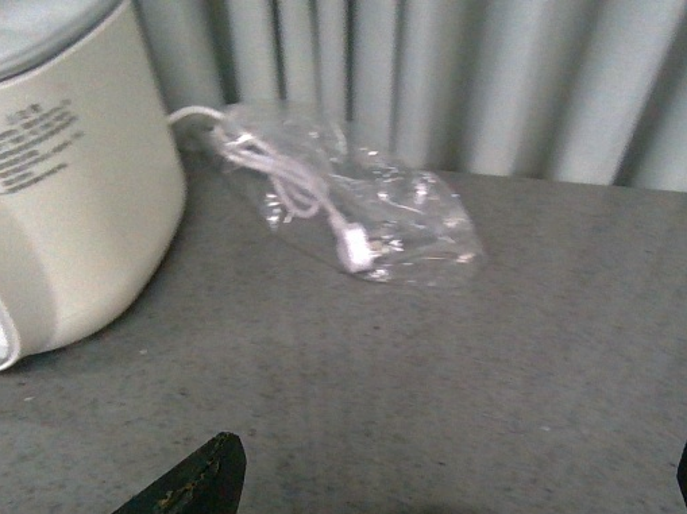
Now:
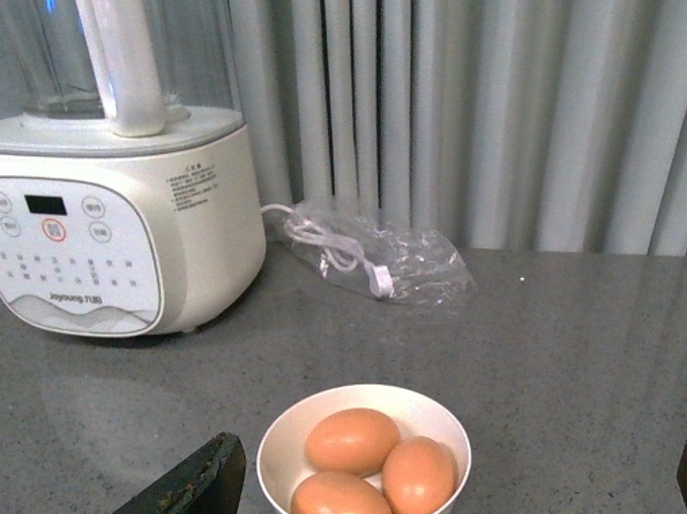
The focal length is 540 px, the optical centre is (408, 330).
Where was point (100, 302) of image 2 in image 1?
out of view
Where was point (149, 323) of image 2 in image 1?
[0, 360]
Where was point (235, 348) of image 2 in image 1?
[147, 373]
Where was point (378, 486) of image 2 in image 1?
out of view
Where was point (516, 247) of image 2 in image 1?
[528, 172]
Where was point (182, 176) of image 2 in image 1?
[4, 132]
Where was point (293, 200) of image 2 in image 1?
[224, 96]
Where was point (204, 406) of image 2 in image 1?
[103, 500]
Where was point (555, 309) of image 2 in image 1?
[585, 293]
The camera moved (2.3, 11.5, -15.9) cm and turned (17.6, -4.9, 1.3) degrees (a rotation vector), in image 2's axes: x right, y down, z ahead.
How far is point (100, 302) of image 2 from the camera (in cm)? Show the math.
Match in image 1: out of view, so can't triangulate
Depth: about 43.5 cm
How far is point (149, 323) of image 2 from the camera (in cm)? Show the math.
Match in image 1: (0, 360)
Lens distortion: small
Without the rotation = (0, 360) rotated by (-17.6, 4.9, -1.3) degrees = (47, 537)
Disparity in y = 537 - 323 = 214 px
Pixels from centre = 537 - 330 = 207 px
Depth = (focal length * move down - pixels from centre * move ahead) / disparity = (540 * 11.5 - 207 * (-15.9)) / 214 = (6210 - (-3291.3)) / 214 = 9501.3 / 214 = 44.4 cm
